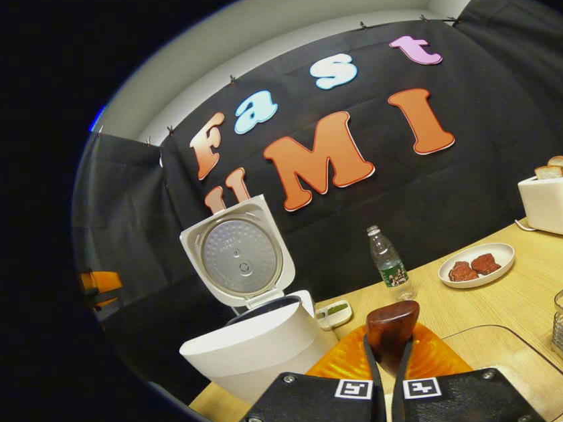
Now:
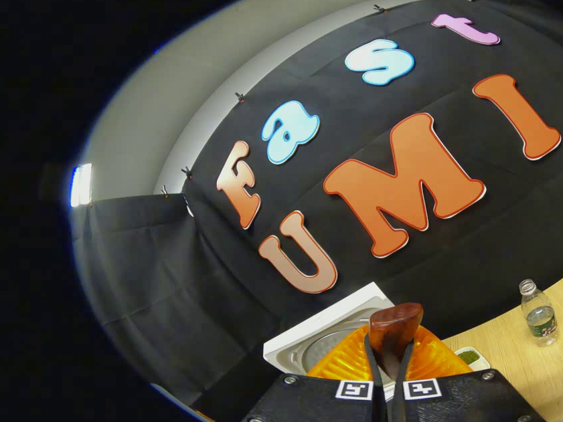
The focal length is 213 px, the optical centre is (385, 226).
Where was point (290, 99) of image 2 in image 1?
[264, 89]
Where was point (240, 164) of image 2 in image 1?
[213, 130]
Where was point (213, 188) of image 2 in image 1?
[187, 145]
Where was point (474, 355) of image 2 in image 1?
[345, 306]
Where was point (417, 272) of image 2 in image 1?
[312, 228]
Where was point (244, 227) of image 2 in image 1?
[200, 178]
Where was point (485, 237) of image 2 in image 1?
[367, 206]
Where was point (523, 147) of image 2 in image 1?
[415, 144]
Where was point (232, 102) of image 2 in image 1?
[225, 82]
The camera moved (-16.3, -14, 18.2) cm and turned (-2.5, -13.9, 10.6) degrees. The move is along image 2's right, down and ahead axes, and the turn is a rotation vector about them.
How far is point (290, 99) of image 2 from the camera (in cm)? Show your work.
Match in image 1: (264, 89)
Lens distortion: too large to triangulate
Depth by eye ≈ 54.7 cm
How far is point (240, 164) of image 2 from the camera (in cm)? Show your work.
Match in image 1: (213, 130)
Lens distortion: too large to triangulate
Depth by eye ≈ 64.0 cm
